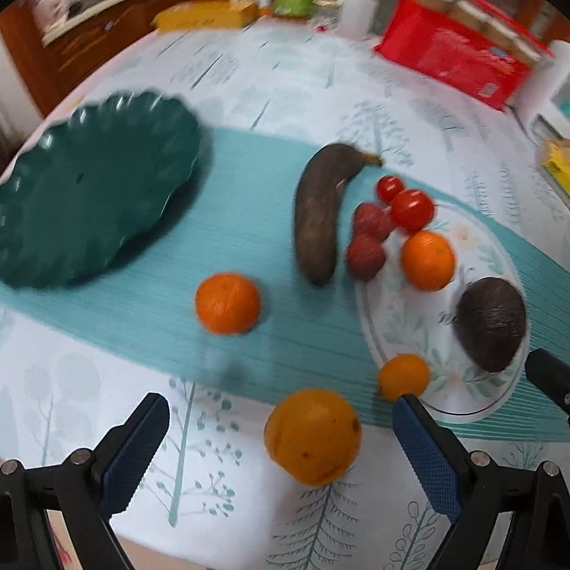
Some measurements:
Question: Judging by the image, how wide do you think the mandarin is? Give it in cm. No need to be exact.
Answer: Roughly 4 cm.

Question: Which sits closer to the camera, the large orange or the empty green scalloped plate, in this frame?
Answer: The large orange.

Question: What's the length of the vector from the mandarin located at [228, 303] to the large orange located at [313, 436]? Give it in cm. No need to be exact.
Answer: Roughly 8 cm.

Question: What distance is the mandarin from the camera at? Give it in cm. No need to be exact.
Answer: Roughly 16 cm.

